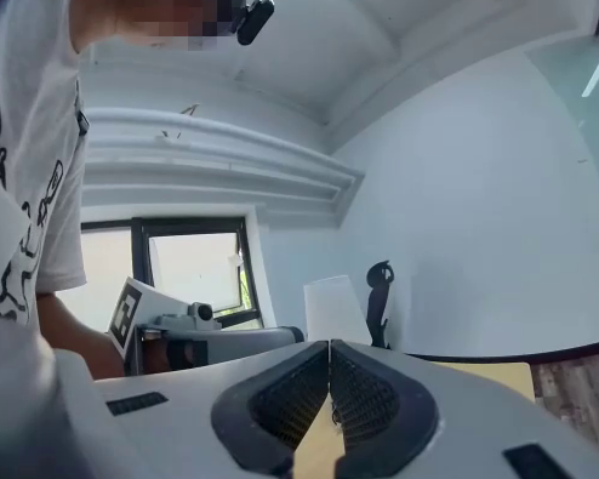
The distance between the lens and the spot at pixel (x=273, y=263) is 1.53 m.
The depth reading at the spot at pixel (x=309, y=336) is 0.39 m.
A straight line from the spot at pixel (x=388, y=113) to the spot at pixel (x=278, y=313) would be 2.17 m long.
